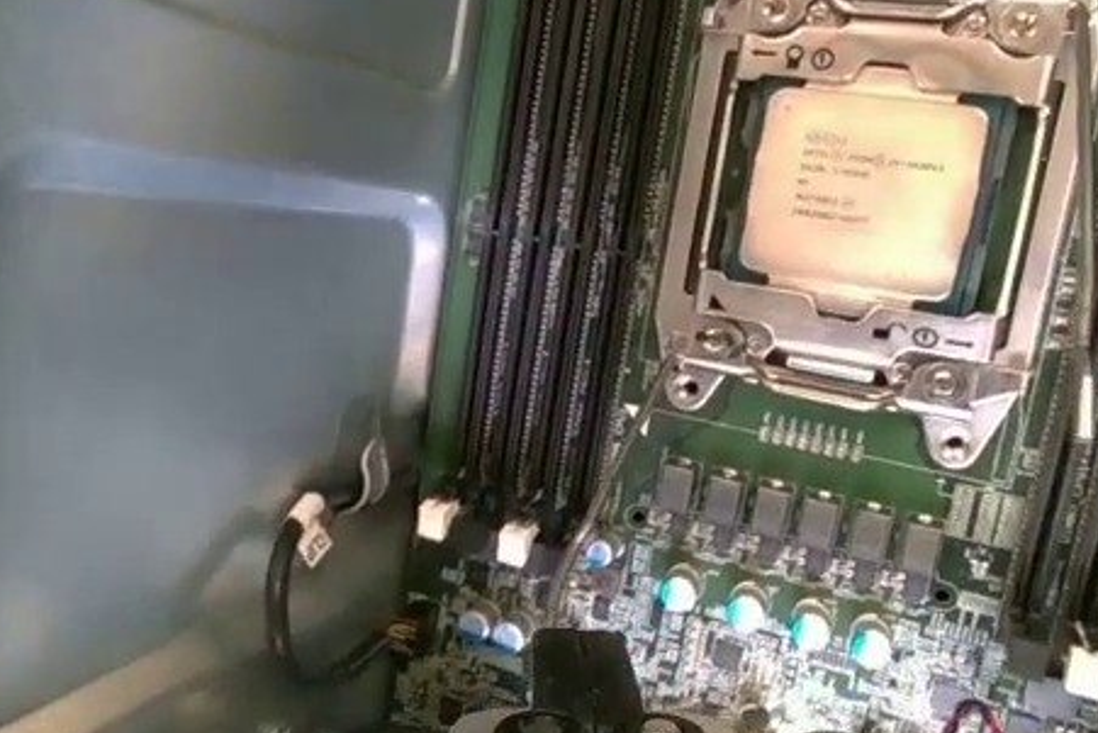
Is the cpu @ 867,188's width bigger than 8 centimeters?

no

